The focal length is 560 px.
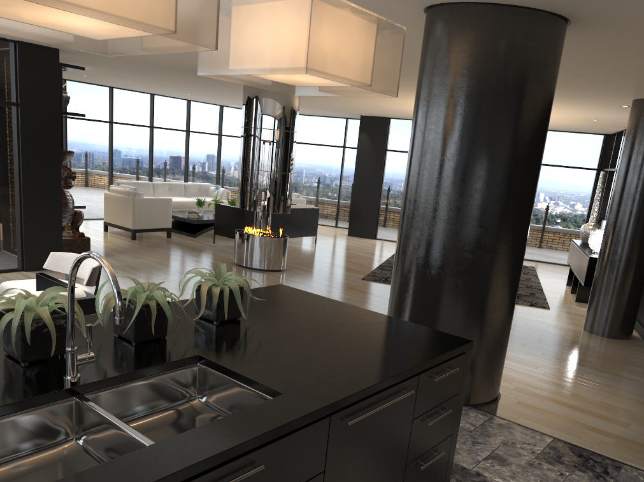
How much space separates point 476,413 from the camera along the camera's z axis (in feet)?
12.0

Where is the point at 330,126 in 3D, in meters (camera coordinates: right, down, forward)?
(0.22, -2.87, 14.50)

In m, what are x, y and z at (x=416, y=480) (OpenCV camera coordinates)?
(0.39, 0.99, 2.25)

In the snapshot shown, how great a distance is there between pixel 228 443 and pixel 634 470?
278cm

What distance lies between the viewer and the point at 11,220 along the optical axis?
7.01 meters

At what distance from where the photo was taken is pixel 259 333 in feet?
7.44

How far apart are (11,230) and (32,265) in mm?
494

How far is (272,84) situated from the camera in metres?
2.47

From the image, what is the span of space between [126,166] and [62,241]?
490cm

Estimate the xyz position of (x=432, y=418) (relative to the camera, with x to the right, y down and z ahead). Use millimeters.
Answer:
(455, 730, 2260)

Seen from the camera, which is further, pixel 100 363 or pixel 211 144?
pixel 211 144

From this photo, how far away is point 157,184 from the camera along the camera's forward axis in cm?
1277

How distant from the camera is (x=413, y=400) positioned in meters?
2.10

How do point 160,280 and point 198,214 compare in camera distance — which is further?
point 198,214

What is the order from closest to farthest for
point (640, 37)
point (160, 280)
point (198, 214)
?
1. point (640, 37)
2. point (160, 280)
3. point (198, 214)

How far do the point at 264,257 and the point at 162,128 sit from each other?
5.97 meters

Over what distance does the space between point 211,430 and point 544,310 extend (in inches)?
282

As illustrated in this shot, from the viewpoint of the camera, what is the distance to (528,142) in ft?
11.7

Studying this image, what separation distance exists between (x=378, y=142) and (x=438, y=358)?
11.0m

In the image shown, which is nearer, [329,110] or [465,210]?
[465,210]

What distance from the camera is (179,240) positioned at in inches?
413

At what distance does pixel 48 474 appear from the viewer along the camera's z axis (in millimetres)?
1487

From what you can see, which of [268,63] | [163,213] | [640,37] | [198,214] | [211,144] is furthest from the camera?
[211,144]
